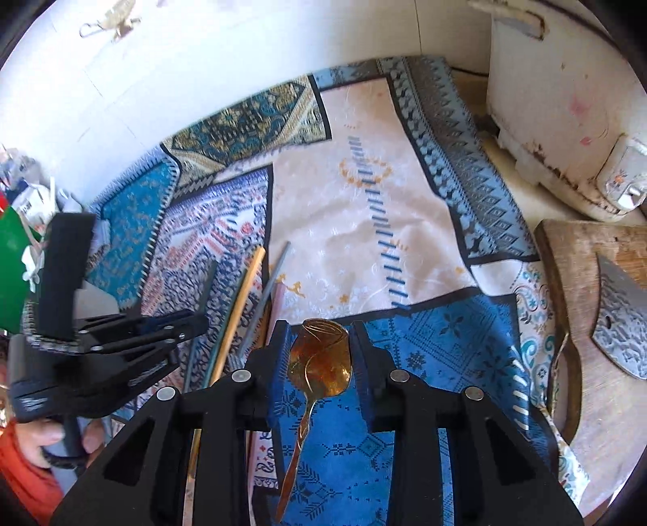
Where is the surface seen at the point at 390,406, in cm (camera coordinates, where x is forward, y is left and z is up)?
(6.7, -2.3, -4.3)

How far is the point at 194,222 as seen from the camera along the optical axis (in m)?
0.272

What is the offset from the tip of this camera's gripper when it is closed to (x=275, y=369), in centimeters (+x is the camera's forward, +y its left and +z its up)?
(-4.7, 1.5, 0.0)

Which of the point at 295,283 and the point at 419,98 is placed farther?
the point at 419,98

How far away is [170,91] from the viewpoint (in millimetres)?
233

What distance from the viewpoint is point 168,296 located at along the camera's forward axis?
0.234 meters

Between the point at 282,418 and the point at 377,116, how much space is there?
32.8cm

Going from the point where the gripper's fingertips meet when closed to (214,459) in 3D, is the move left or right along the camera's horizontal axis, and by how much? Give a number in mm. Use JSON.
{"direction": "left", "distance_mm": 26}

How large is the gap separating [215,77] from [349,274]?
29.9 centimetres

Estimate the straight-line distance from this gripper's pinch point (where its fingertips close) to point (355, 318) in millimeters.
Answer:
54

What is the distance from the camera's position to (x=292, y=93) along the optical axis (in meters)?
0.261

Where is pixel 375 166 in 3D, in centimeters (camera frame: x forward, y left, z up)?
(23.6, -6.0, 10.4)

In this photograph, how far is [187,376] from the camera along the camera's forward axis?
189mm

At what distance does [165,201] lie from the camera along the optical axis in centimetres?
31.5

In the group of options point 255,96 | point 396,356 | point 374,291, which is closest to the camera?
point 396,356

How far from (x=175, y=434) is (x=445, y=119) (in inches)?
12.85

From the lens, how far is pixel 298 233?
0.220 meters

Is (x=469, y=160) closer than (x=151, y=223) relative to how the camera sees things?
Yes

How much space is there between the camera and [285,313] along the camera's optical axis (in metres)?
0.192

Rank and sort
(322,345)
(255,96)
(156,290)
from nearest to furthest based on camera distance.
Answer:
1. (322,345)
2. (156,290)
3. (255,96)

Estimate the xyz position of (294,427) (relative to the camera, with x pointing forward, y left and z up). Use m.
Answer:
(0.152, 0.015, -0.115)

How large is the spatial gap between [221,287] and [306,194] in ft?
0.396

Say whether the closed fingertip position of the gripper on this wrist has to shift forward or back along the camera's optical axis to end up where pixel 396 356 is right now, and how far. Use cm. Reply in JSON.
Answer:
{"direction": "forward", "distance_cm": 2.7}

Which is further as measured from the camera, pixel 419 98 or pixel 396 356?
pixel 419 98

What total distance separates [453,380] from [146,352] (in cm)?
19.7

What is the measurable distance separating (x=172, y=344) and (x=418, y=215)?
0.207 metres

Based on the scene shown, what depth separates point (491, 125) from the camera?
19.1cm
